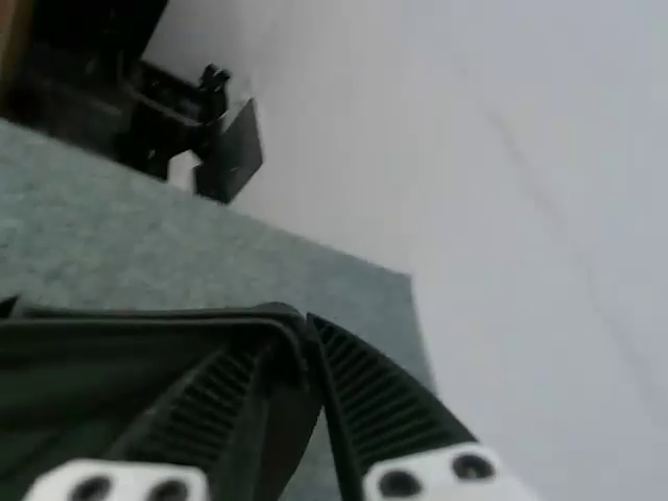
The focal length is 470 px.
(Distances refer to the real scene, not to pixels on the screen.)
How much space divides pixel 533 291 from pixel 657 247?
4.13 inches

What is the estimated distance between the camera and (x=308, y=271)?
0.579 meters

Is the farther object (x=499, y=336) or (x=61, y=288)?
(x=499, y=336)

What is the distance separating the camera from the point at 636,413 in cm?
36.0

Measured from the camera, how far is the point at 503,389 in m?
0.448

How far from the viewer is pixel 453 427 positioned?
86 mm

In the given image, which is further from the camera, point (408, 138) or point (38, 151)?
point (408, 138)

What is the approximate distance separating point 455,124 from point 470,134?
28 millimetres

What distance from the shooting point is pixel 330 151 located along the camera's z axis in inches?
28.99

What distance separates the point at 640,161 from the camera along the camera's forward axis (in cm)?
38.2

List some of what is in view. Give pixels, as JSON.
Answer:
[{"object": "dark fabric", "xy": [125, 366]}]

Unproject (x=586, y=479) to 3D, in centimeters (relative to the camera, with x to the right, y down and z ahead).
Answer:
(20.6, 18.9, 37.9)

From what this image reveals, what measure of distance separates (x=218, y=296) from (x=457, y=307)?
0.819 feet

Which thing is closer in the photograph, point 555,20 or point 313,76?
point 555,20

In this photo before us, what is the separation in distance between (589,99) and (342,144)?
1.183ft

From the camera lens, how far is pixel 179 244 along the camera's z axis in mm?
490

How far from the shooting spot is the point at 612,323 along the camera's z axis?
38.7 cm

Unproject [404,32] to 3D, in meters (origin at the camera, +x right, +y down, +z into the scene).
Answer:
(0.104, -0.286, 0.647)
